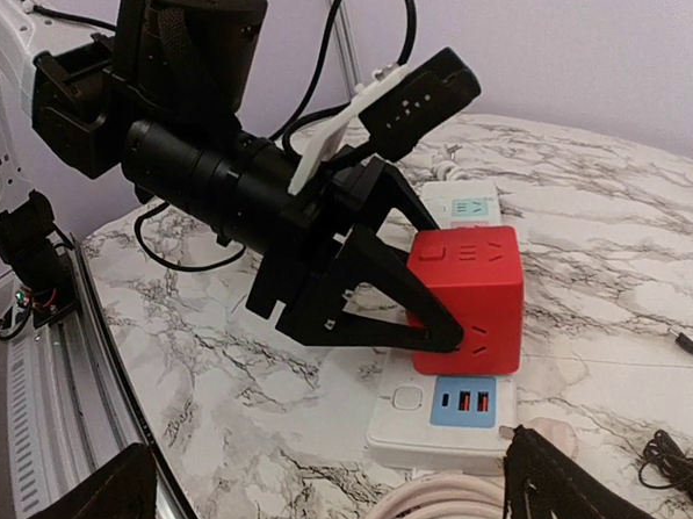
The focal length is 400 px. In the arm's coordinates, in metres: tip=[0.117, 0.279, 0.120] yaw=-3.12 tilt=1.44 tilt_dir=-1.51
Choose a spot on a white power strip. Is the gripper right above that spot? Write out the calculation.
White power strip: pixel (406, 399)
Where the gripper would land: below the image
Error right in the image ≈ 0.026 m
Error up in the image ≈ 0.081 m
Image right, in the arm's axes = (cos(yaw), sin(yaw)) = (cos(-3.12), sin(-3.12)) = (-1.000, -0.022)
Image up, in the arm's axes = (-sin(yaw), cos(yaw)) = (0.022, -1.000)
Move = error right × image right + error up × image up = 0.026 × (-1.000, -0.022) + 0.081 × (0.022, -1.000) = (-0.024, -0.082) m
Goal = tip + move = (0.117, 0.279) + (-0.024, -0.082) = (0.093, 0.197) m
Length of the move = √((-0.024)² + (-0.082)²) = 0.085 m
Lined up (within 0.02 m)? 0.085 ≥ 0.02, so no
